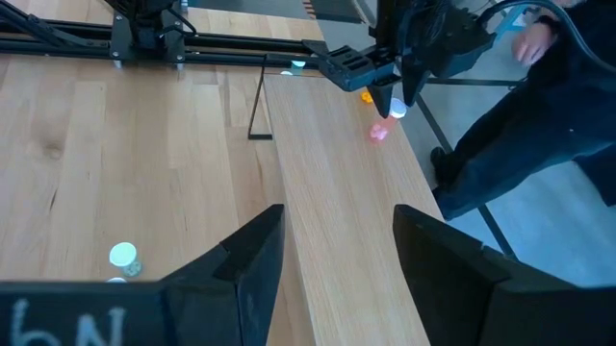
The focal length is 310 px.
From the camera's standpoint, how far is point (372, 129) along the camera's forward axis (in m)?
0.439

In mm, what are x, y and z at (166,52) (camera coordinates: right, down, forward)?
(-270, -227, 586)

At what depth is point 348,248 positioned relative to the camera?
33.1cm

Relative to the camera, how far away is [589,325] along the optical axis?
0.038 metres

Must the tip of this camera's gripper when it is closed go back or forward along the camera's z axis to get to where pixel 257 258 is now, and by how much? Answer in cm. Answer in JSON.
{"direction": "back", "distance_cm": 3.5}

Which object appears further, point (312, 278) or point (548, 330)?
point (312, 278)

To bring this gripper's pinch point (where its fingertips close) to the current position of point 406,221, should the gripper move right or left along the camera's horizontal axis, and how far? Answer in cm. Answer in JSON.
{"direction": "right", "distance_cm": 1.9}

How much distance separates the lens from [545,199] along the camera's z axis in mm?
2001

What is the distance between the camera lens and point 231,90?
61.5 cm

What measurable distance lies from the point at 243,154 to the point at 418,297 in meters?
0.479

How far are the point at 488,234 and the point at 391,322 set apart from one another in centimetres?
170.5

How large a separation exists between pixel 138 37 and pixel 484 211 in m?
1.892

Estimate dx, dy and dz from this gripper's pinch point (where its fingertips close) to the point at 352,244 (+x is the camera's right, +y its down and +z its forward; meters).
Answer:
(0.039, 0.061, 0.225)

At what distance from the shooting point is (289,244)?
0.470 m

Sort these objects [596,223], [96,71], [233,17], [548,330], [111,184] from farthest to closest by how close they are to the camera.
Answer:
[596,223], [233,17], [96,71], [111,184], [548,330]

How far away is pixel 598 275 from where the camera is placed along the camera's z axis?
1.746 m

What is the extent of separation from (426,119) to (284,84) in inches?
74.82

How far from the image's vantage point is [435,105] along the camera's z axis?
2.249 meters

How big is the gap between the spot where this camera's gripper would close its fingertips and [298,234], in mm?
222

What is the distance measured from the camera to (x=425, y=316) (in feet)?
0.272

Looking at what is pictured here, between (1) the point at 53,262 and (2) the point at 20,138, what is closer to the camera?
(1) the point at 53,262

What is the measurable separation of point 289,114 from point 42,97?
1.356 feet

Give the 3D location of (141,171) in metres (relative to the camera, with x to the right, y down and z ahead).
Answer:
(-0.254, 0.001, 0.471)

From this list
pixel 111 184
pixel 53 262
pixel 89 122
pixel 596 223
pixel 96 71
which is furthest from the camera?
pixel 596 223

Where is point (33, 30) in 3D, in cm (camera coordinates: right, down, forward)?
(-45.1, -23.2, 50.1)

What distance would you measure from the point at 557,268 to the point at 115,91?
86.20 inches

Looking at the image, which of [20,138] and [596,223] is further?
[596,223]
